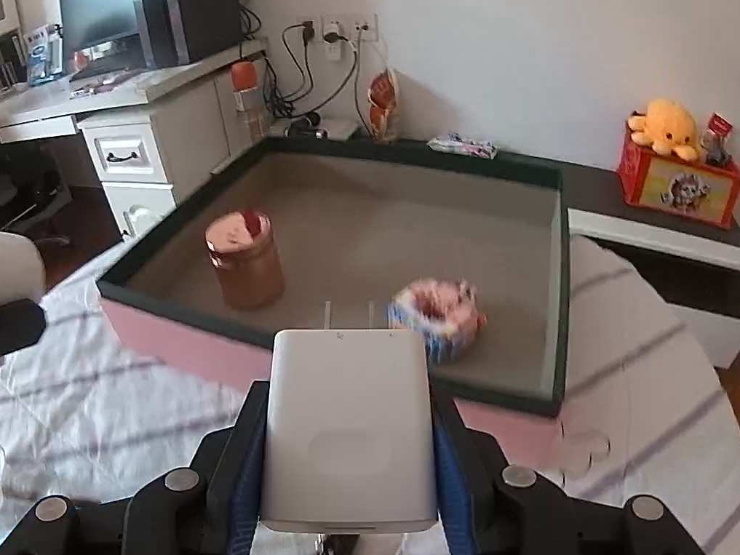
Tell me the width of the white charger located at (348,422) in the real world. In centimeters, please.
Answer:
To grasp the white charger located at (348,422), the gripper must open about 4 cm.
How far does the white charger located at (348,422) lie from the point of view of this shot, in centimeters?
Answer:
The distance from the camera to the white charger located at (348,422) is 10 cm.
